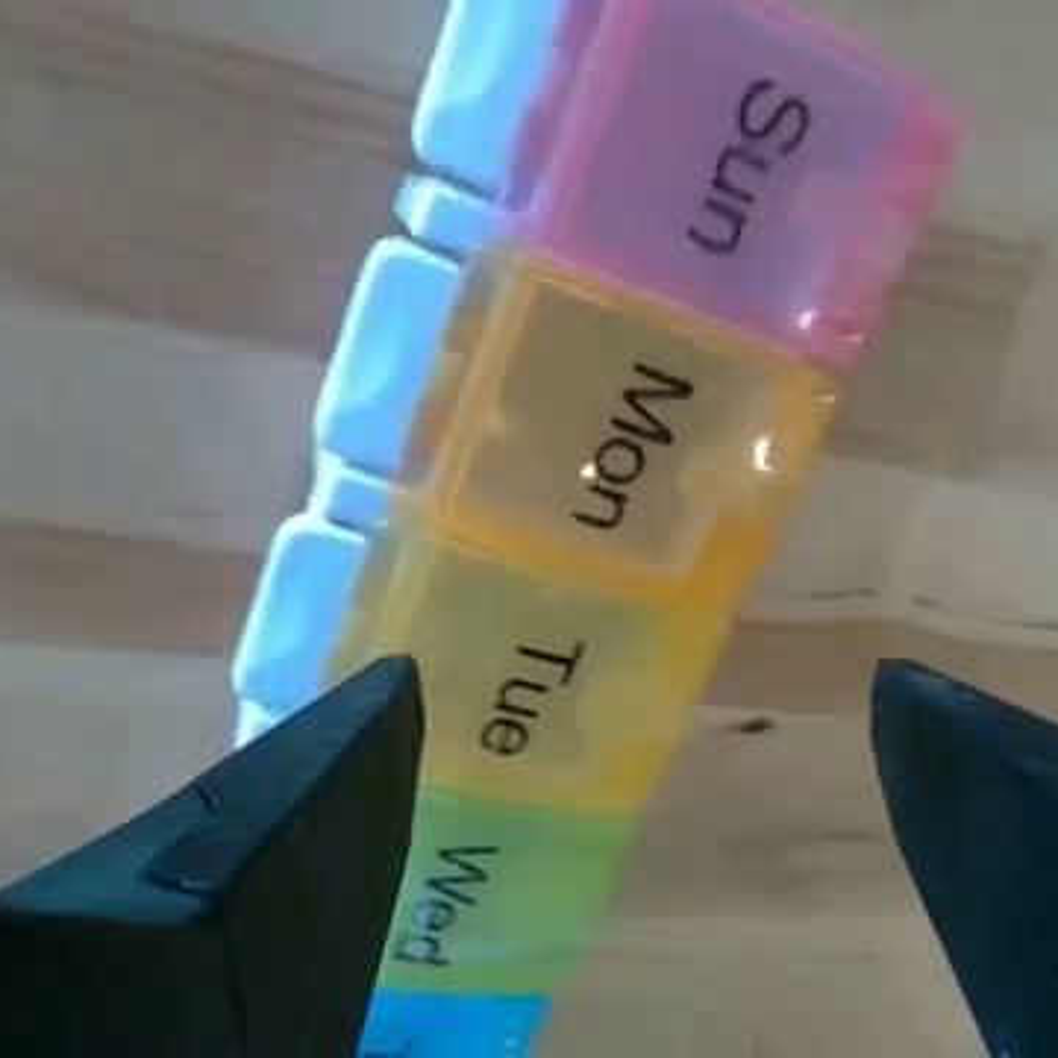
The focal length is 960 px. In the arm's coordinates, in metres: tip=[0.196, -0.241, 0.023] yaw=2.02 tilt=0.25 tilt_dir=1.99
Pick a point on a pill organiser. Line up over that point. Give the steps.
Pill organiser: at (598, 501)
Going straight down, the gripper lands at: (652, 680)
Offset right in the image ≈ -0.008 m
Offset up in the image ≈ 0.023 m
Image right, in the arm's axes = (cos(yaw), sin(yaw)) = (cos(2.02), sin(2.02)) = (-0.434, 0.901)
Image up, in the arm's axes = (-sin(yaw), cos(yaw)) = (-0.901, -0.434)
Move = offset right × image right + offset up × image up = -0.008 × (-0.434, 0.901) + 0.023 × (-0.901, -0.434) = (-0.017, -0.017) m
New position = tip + move = (0.196, -0.241) + (-0.017, -0.017) = (0.179, -0.258) m
Distance to move = √((-0.017)² + (-0.017)²) = 0.024 m
Lined up already (within 0.02 m)? 0.024 ≥ 0.02, so no
